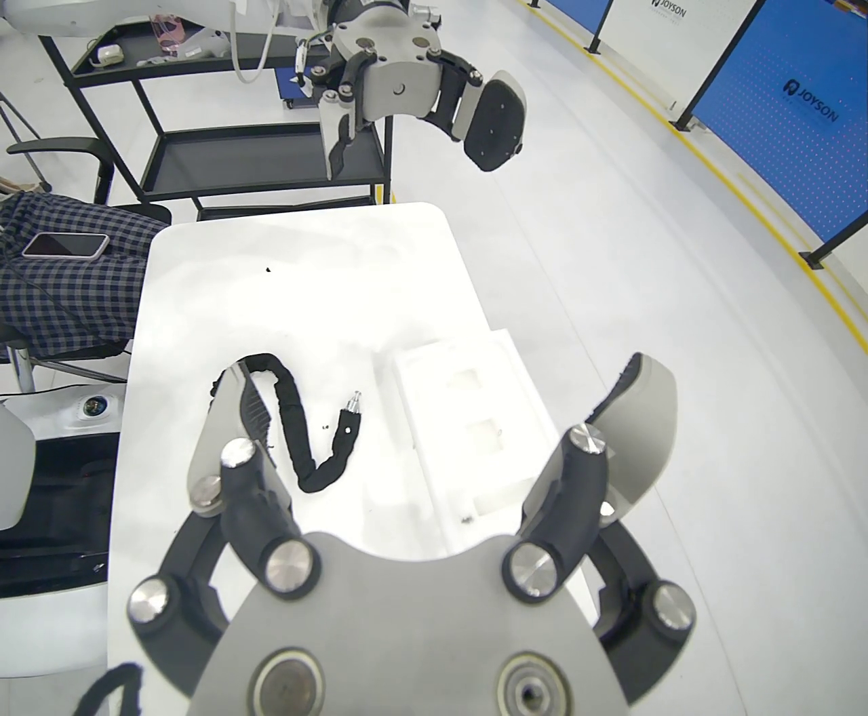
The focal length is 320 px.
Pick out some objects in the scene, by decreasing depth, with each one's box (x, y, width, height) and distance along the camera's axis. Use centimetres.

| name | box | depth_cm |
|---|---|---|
| blue partition panel | [548, 0, 60, 33] | 314.6 |
| white partition panel | [600, 0, 155, 108] | 246.9 |
| blue box | [275, 67, 41, 41] | 188.2 |
| black utility cart | [40, 22, 353, 198] | 105.0 |
| white foam tray | [394, 330, 203, 293] | 47.5 |

